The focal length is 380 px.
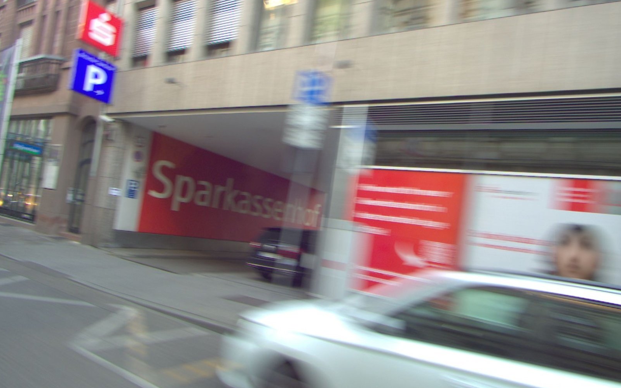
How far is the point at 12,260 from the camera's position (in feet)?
28.9

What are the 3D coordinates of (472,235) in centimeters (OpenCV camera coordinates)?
(280, 70, 663)

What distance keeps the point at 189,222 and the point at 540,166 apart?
39.2ft

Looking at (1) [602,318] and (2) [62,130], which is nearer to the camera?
(1) [602,318]

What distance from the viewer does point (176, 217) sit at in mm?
14586

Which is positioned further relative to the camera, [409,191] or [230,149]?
[230,149]

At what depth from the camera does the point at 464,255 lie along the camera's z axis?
6509 mm

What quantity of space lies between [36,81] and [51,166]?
3.80 meters

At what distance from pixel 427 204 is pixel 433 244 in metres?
0.71

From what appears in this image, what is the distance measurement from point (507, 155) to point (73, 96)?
1377 cm

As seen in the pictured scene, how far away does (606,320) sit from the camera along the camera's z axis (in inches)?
82.5

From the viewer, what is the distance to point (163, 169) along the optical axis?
14.0m

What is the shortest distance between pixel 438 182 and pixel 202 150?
1090cm

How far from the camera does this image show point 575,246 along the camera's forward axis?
5.88 metres

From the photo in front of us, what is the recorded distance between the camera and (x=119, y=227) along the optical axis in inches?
496

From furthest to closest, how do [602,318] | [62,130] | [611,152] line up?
[62,130]
[611,152]
[602,318]

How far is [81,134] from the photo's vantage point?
13687 mm

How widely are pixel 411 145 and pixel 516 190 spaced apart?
141 inches

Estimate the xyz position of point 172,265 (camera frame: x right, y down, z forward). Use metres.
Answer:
(-4.15, 2.07, 11.34)

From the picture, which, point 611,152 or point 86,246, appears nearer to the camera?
point 611,152

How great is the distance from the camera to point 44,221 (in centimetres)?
1324

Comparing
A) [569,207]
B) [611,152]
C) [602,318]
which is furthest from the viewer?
[611,152]

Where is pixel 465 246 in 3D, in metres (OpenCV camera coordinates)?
(2.64, 0.87, 6.53)
